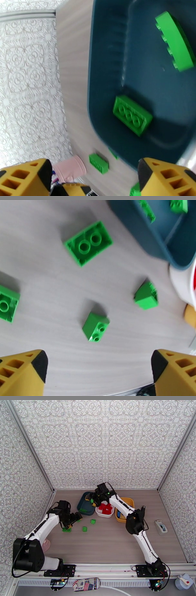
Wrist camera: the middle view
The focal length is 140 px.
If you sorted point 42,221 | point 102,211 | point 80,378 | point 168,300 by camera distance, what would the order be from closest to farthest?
point 42,221, point 102,211, point 80,378, point 168,300

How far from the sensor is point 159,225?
0.190m

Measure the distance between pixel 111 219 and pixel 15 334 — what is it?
20.6 centimetres

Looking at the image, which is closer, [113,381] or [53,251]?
[53,251]

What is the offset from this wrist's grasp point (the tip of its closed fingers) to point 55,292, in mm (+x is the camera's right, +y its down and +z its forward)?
(-54, -54, 73)

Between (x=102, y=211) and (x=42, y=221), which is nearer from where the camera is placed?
(x=42, y=221)

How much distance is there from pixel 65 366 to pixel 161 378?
0.619 ft

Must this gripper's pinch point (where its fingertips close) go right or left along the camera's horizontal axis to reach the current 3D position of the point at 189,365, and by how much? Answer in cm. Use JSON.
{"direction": "right", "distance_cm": 5.7}

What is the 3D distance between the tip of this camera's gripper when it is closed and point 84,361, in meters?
0.156

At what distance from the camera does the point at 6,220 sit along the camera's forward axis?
10.5 centimetres

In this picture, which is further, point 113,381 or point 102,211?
point 113,381

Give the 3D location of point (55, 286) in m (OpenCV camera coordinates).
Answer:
(-0.052, -0.014, 0.161)

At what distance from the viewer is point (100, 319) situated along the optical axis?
0.189m

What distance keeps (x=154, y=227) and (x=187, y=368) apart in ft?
0.694

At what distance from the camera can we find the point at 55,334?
185 millimetres

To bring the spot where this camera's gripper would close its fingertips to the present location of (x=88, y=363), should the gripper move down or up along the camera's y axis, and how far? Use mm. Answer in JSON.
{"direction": "down", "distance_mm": 79}

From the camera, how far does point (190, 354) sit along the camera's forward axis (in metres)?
0.618

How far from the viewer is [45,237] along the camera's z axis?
0.135 metres

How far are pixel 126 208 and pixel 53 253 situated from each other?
0.325 feet

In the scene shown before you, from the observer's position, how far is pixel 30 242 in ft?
0.423

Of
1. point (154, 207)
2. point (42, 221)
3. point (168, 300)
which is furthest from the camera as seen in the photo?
point (168, 300)

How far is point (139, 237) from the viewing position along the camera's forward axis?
0.535 ft

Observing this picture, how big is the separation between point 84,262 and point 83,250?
0.044 ft

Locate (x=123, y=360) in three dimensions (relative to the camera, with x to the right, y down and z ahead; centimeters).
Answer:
(5.9, 14.4, 28.3)

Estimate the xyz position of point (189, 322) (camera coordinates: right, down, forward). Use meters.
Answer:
(0.265, 0.072, 0.318)

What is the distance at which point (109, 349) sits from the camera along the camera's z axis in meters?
0.246

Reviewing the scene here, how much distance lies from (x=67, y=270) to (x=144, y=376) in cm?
43.0
